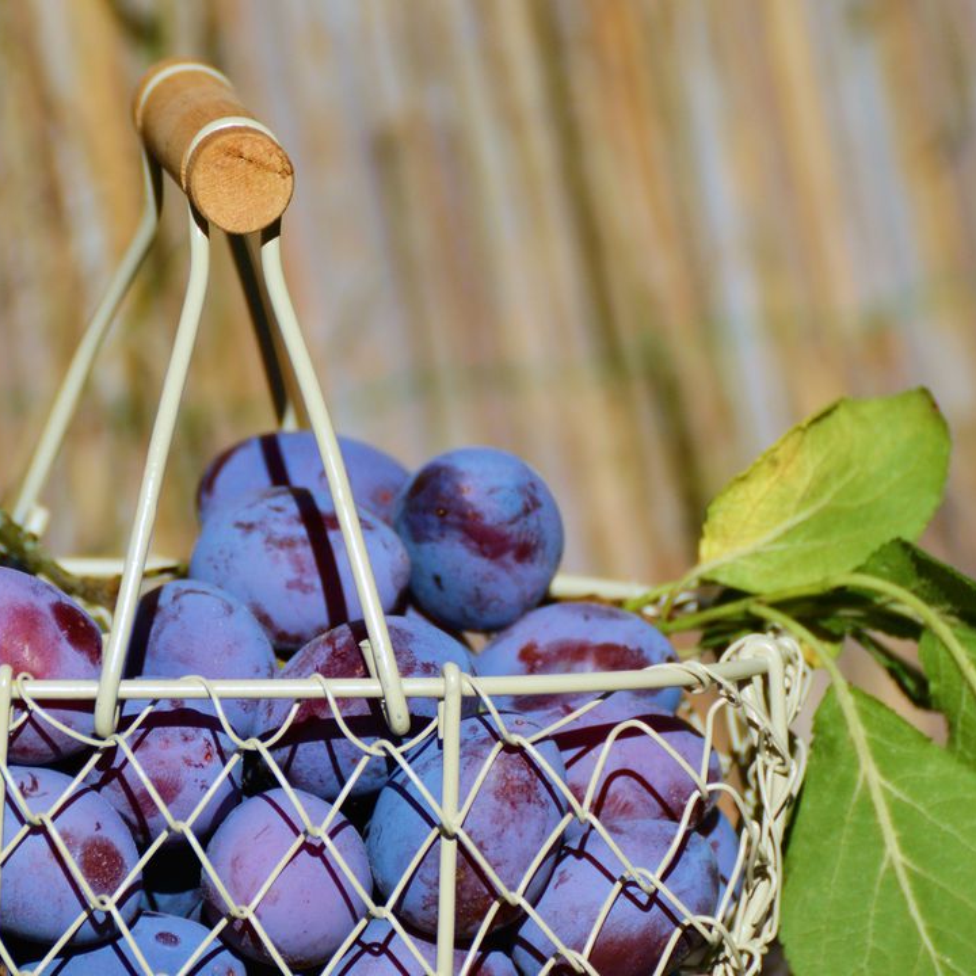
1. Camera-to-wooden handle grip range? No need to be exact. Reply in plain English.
From the lens, the wooden handle grip is about 42 cm away.
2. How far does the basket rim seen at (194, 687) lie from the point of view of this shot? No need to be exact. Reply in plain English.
The estimated depth of the basket rim seen at (194, 687) from the camera is 38 cm.
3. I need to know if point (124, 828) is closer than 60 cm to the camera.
Yes.
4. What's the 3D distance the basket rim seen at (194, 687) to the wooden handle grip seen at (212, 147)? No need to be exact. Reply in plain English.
Between the basket rim seen at (194, 687) and the wooden handle grip seen at (212, 147), the distance is 11 cm.
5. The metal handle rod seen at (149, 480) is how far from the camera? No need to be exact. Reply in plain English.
The metal handle rod seen at (149, 480) appears at a camera distance of 41 cm.
